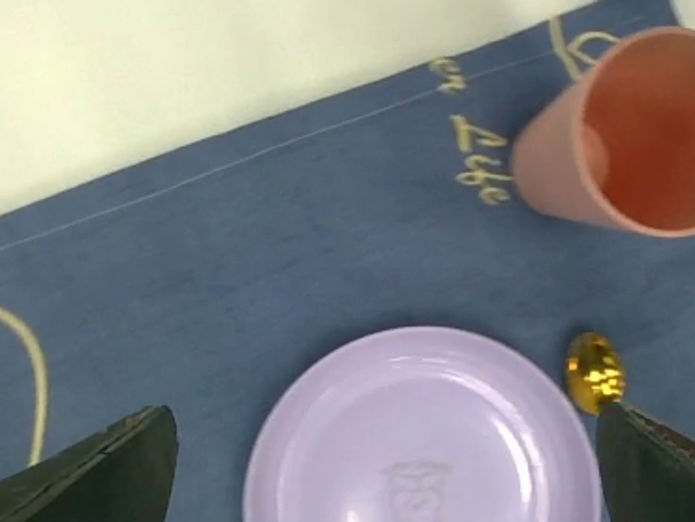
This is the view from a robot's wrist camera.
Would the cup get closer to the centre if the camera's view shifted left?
no
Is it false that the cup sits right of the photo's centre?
no
